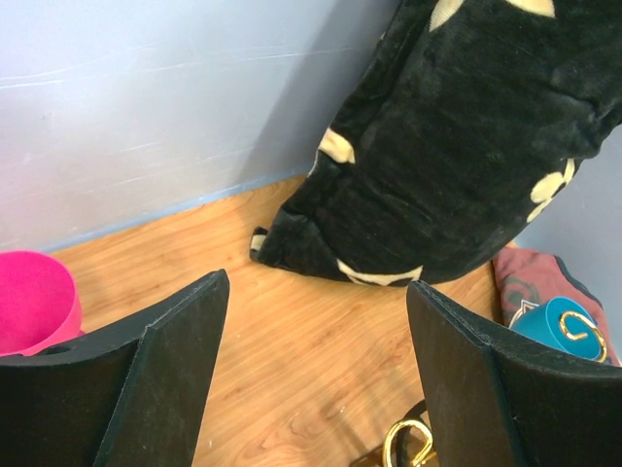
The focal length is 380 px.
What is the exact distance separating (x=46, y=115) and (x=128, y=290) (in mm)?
224

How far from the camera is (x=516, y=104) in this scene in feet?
1.19

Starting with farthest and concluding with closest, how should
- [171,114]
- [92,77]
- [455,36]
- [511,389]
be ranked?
[171,114] → [455,36] → [92,77] → [511,389]

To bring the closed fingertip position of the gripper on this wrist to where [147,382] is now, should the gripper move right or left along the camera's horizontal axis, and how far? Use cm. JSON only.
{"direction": "left", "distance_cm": 3.6}

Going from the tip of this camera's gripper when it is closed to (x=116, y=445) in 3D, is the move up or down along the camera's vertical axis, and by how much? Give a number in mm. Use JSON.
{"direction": "down", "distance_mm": 22}

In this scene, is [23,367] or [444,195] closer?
[23,367]

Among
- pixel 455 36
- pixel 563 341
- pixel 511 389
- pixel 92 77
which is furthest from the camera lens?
pixel 563 341

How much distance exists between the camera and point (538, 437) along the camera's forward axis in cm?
6.2

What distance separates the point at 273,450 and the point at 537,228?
670mm

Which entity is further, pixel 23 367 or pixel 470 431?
pixel 470 431

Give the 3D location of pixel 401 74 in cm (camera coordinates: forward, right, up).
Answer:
(40.8, 9.2, 17.5)

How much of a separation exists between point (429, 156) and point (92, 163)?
36.2cm

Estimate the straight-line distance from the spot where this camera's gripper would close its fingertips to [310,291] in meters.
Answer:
0.42

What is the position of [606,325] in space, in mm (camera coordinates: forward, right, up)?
(682, 528, -161)

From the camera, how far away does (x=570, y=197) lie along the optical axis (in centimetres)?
71.4

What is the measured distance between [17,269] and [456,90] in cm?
43.2

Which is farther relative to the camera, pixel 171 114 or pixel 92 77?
pixel 171 114

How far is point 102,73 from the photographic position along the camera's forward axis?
0.33 m

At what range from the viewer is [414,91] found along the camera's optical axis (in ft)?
1.31

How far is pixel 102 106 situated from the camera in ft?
1.17

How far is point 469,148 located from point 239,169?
1.093 ft

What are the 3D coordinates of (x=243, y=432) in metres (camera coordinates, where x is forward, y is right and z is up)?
(0.433, -0.084, -0.224)

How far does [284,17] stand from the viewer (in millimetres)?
402

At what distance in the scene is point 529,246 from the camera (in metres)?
0.81

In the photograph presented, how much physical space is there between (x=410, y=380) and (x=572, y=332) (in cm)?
21.7

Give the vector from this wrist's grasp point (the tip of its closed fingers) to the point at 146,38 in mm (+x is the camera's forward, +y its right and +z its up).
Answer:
(181, -150, 193)

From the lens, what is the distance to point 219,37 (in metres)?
0.37
